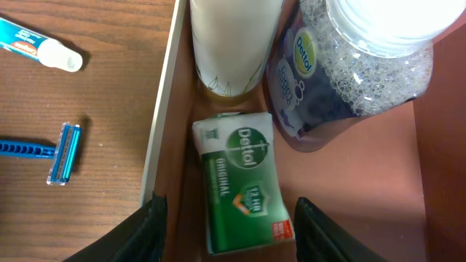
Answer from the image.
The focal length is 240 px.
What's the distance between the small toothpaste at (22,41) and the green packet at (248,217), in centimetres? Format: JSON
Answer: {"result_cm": 21.2}
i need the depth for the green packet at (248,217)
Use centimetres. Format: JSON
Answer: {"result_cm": 14.6}
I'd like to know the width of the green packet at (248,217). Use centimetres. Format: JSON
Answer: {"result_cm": 4.6}
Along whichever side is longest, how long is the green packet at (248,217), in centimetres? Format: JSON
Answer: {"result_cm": 8.5}
